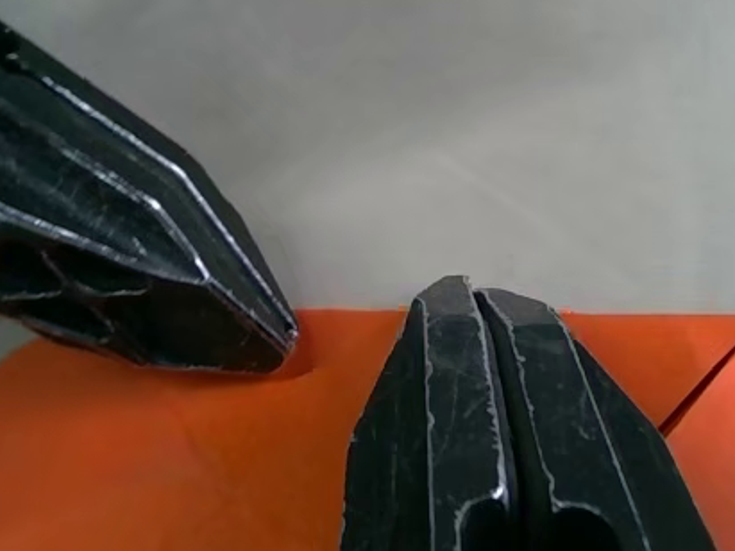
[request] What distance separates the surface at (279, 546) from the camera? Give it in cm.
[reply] About 9.5 centimetres.
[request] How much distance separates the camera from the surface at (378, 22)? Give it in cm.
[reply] It's roughly 13.7 centimetres from the lens.
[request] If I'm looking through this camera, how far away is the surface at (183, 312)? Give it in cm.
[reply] Somewhere near 9.2 centimetres.
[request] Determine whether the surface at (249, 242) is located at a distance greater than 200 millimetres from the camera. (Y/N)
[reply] N
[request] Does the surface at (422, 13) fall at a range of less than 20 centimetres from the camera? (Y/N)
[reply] Y
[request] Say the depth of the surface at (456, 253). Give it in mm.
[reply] 114 millimetres.
